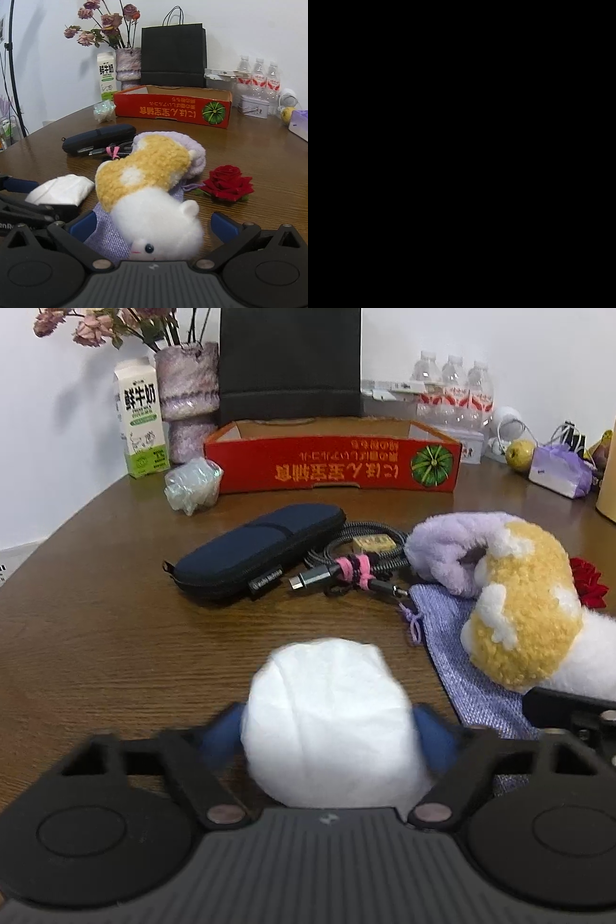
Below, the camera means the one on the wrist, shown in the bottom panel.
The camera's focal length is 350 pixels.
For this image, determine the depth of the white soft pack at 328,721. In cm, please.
13.2cm.

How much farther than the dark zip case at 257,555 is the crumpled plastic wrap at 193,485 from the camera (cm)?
12.2cm.

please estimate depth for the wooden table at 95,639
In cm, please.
21.6cm.

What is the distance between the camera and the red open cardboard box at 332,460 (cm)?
39.9cm.

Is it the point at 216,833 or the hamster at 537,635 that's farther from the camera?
The hamster at 537,635.

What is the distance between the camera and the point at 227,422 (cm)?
56.7cm.

